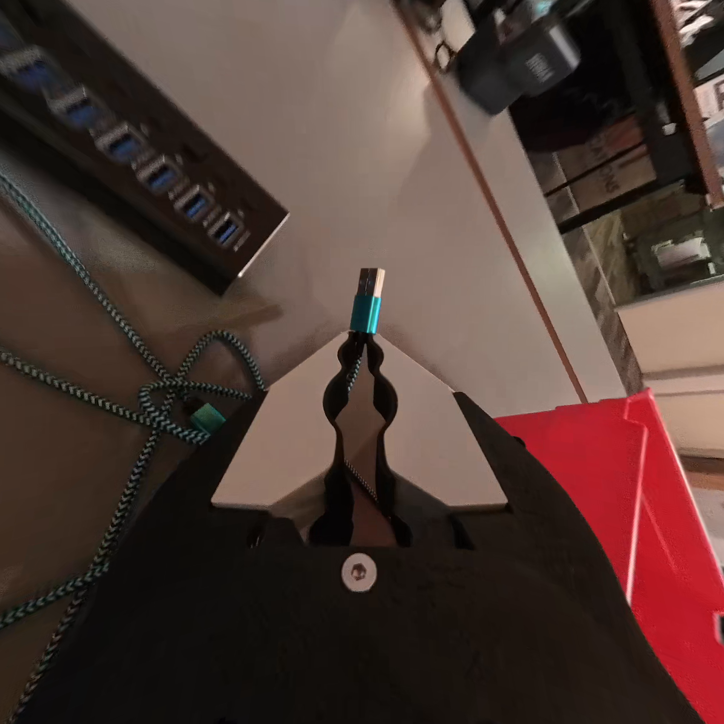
- How far does the spot at (253, 242) lie from the point of view of this shot? Round it.
- about 13cm
- depth of the red bin @ (587, 490)
Round it.
- about 15cm
- Could you work out the distance between the spot at (607, 309) and the red bin @ (587, 490)? Round it.
- about 395cm
